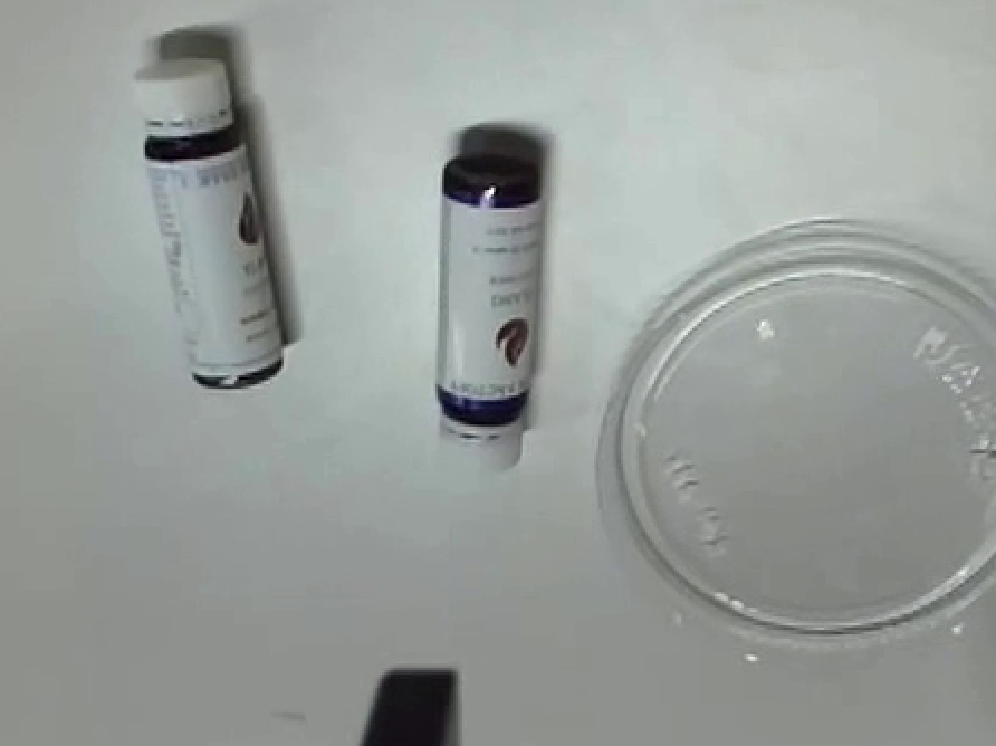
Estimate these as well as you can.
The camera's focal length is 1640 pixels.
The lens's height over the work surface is 39.2 centimeters.
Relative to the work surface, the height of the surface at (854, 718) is 0.0 centimeters.
